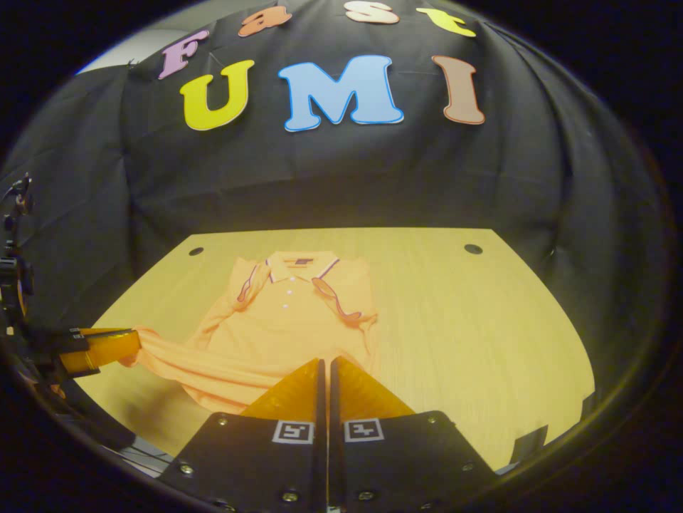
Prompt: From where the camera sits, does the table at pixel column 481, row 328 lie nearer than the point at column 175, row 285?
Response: Yes.

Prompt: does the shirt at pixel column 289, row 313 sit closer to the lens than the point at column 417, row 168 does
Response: Yes.

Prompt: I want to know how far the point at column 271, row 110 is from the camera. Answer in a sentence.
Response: It's roughly 53.3 cm from the lens.

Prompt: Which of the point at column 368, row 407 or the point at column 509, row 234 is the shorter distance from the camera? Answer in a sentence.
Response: The point at column 368, row 407 is closer to the camera.

